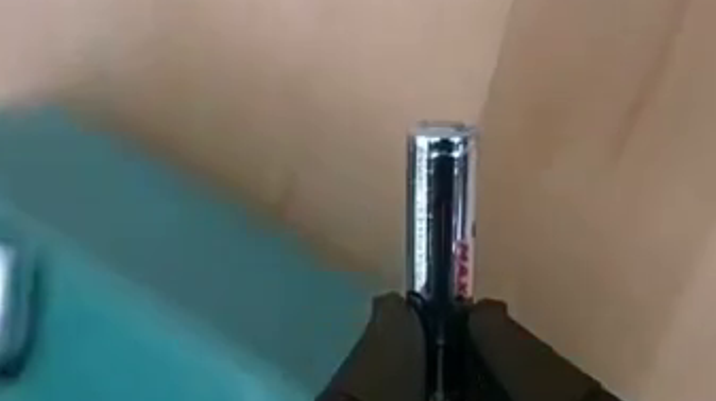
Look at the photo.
**Question:** Is the silver Energizer battery near column 440, row 149 within a radius of 20 mm around the gripper fingertips?
**Answer:** no

